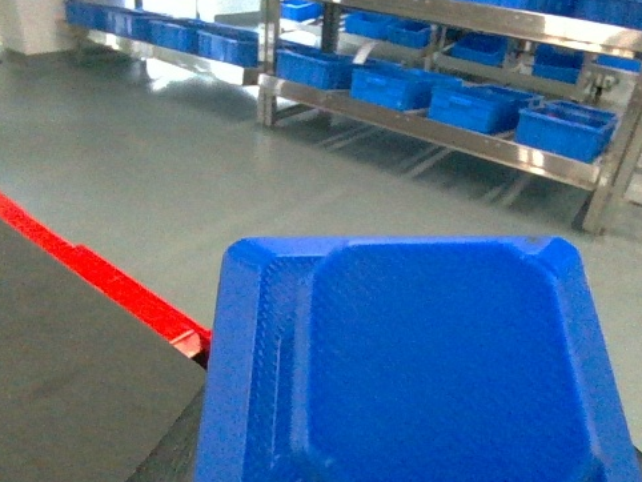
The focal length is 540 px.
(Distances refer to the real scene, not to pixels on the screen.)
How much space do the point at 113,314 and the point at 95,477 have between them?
0.630 feet

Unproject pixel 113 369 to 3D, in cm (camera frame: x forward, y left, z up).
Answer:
(49.0, 18.6, -11.6)

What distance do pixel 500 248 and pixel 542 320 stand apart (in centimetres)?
1.1

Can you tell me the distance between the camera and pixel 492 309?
6.6 cm

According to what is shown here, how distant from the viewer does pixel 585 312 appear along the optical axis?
6.7cm

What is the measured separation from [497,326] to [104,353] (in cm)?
50.5

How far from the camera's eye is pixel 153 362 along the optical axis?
1.645ft

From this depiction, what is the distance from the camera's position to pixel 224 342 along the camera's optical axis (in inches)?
2.70

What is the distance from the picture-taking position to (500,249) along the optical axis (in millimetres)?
70

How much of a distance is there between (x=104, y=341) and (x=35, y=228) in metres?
0.26

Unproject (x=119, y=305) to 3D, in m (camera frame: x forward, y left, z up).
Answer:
(0.568, 0.210, -0.068)

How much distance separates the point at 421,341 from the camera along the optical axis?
6.5cm

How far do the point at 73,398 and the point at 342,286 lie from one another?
0.46m

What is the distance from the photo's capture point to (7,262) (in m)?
0.63

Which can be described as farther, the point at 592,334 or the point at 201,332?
the point at 201,332

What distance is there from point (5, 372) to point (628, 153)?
253.5cm

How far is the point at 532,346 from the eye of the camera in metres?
0.06

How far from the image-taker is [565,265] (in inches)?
2.71

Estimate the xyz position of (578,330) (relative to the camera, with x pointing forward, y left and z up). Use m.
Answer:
(0.065, -0.032, -0.011)
